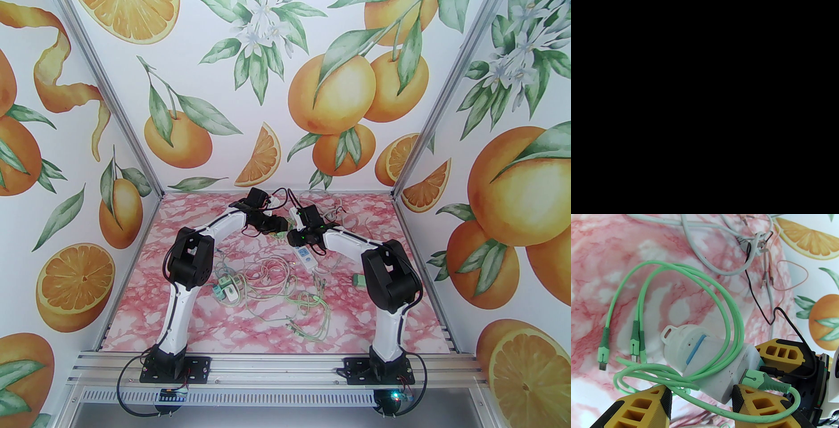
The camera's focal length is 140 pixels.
Operator: How far do I need to slide sideways to line up with the socket seen at (719, 384) (centimetres)?
Robot: Right by 1.8 cm
Operator: For the socket seen at (719, 384), give the up-or-down offset from the gripper's boresight in the wrist image. Give it in centimetres.
Robot: Up by 0.2 cm
